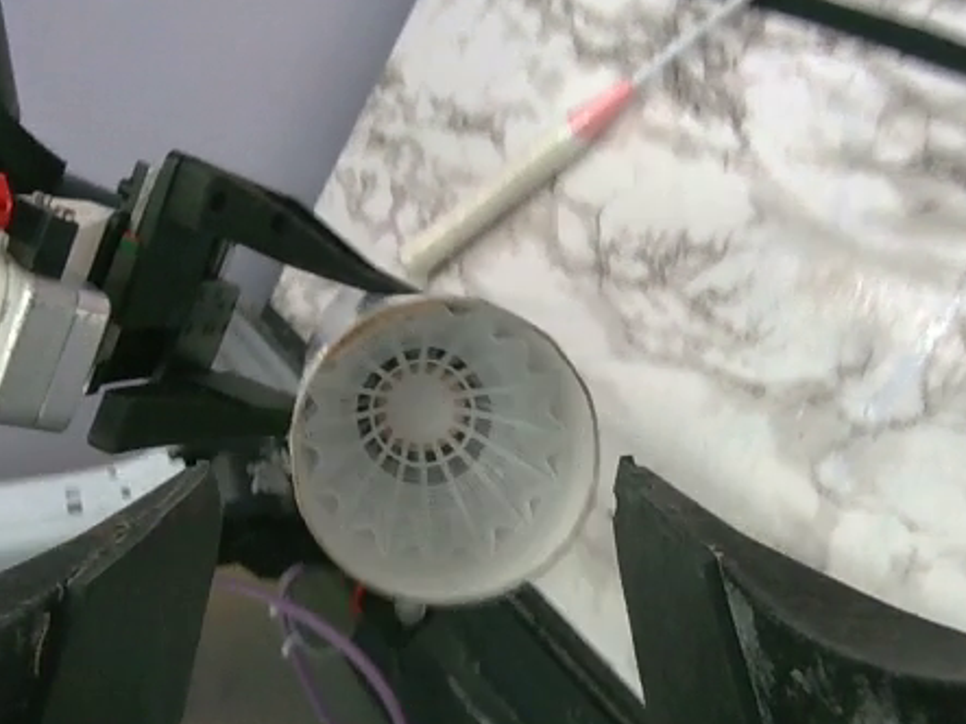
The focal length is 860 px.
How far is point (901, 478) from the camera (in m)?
0.388
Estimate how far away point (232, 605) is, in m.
0.734
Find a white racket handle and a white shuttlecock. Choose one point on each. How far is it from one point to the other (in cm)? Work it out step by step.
White racket handle: at (544, 162), depth ≈ 55.7 cm
White shuttlecock: at (441, 432), depth ≈ 18.9 cm
Gap across the image ≈ 16.3 cm
Depth gap = 55.7 - 18.9 = 36.8 cm
Straight-line distance = sqrt(gap across the image^2 + depth gap^2) = sqrt(16.3^2 + 36.8^2) = 40.2 cm
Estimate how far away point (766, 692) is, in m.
0.078
